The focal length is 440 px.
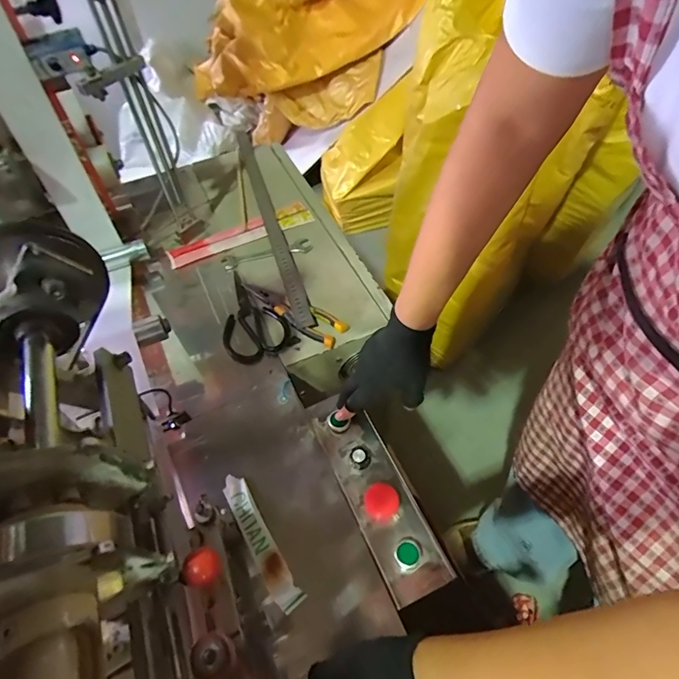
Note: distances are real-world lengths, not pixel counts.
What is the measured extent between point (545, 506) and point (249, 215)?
733 millimetres

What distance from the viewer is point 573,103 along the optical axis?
33.7cm

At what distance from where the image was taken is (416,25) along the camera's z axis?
5.103ft

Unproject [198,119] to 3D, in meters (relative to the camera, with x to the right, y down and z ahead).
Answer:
(-0.683, -1.068, 2.158)

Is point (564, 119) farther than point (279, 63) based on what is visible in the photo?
No

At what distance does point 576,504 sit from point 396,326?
0.444m

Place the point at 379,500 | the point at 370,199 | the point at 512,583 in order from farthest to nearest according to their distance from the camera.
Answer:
the point at 370,199, the point at 512,583, the point at 379,500

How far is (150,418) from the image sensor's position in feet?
1.700

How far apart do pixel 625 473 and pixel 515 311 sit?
0.857 m

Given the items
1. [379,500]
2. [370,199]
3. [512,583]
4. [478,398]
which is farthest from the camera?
[370,199]

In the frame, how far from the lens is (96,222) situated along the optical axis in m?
0.717

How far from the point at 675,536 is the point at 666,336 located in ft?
0.834

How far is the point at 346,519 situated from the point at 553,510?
1.379 feet

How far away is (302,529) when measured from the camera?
515mm

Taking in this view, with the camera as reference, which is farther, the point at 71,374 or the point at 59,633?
the point at 71,374

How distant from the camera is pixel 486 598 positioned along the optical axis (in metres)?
0.963

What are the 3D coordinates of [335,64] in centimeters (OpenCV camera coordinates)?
(-1.6, -96.1, 155.6)

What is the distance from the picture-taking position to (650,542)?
513 millimetres

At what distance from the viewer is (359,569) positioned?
0.488 m

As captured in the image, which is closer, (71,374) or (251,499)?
(71,374)

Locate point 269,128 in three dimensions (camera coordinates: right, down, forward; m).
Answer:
(-0.282, -0.852, 1.796)

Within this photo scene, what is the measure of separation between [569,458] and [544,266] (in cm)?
78.2

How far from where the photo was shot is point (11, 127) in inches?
28.10
